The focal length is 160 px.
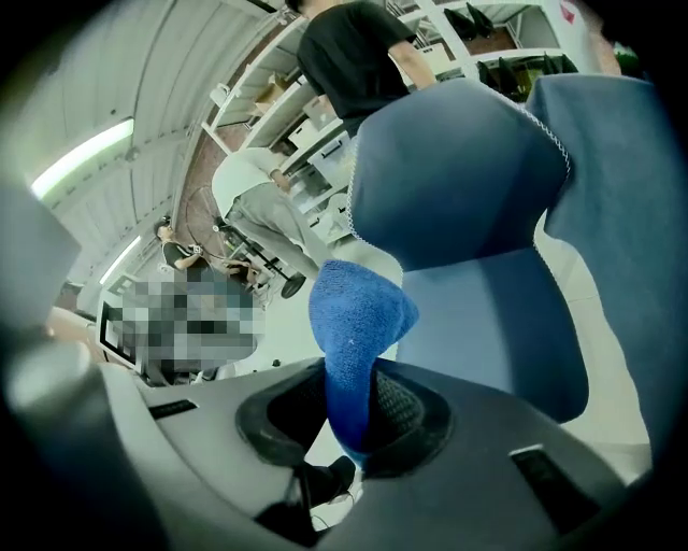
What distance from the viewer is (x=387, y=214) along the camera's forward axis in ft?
1.047

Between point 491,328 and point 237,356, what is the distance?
39.9 cm

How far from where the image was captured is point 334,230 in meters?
1.522

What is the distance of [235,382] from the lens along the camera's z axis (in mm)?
59

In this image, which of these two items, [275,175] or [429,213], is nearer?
[429,213]

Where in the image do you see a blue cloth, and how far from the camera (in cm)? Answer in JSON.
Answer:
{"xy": [359, 318], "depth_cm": 9.5}

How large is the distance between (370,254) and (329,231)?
48.7cm

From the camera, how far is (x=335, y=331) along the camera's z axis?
92mm

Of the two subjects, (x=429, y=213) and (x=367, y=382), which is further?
(x=429, y=213)

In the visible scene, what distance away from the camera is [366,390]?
8.5 cm

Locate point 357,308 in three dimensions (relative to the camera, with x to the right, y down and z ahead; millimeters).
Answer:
(6, 19, 97)

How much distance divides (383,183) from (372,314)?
0.287 metres

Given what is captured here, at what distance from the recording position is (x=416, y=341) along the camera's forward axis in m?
0.305

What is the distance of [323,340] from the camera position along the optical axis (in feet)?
0.313

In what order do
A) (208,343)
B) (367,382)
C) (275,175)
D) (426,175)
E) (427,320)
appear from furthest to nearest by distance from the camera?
(275,175) > (427,320) > (426,175) > (208,343) > (367,382)

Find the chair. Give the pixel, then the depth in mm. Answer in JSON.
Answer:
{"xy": [457, 171], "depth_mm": 224}

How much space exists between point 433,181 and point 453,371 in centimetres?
34.3

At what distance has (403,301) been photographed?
0.349ft

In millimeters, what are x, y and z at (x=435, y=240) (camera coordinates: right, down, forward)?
(193, -80, 322)
